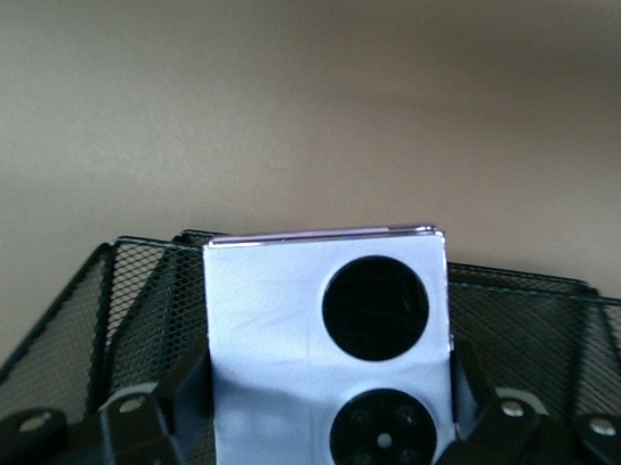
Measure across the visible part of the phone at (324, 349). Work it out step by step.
True size ≈ 7.5 cm
Edge pixels: (210, 356), (453, 343)
Size in pixels = sqrt((453 - 210)^2 + (356 - 343)^2) = 243 px
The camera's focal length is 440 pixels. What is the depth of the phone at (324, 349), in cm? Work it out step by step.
Distance = focal length * true size / size in pixels = 440 * 7.5 / 243 = 13.6 cm
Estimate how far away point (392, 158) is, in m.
0.265
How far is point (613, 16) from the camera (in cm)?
27.2
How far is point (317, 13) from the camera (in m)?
0.268
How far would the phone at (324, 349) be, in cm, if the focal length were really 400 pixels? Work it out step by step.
Distance = focal length * true size / size in pixels = 400 * 7.5 / 243 = 12.3 cm
